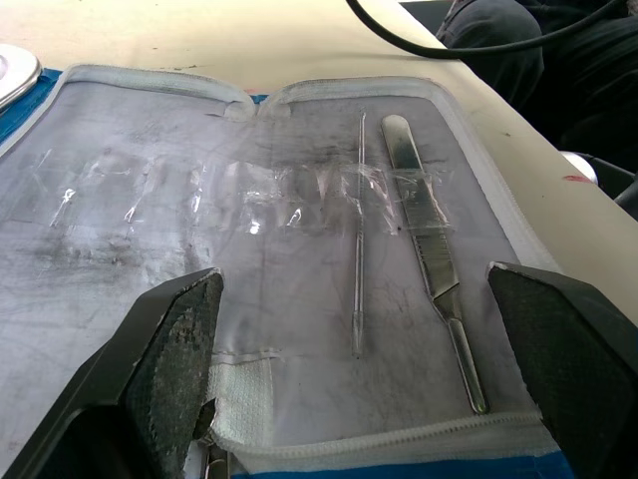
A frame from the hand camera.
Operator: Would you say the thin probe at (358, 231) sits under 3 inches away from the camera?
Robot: No.
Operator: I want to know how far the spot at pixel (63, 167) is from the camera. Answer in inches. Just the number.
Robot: 5.2
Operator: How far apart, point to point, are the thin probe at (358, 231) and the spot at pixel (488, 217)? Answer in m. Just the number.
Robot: 0.040
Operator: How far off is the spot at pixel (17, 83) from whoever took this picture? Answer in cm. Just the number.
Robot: 18.6
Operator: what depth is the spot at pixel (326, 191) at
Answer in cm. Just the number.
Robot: 12.7
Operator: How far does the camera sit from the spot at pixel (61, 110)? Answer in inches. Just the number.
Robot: 6.0
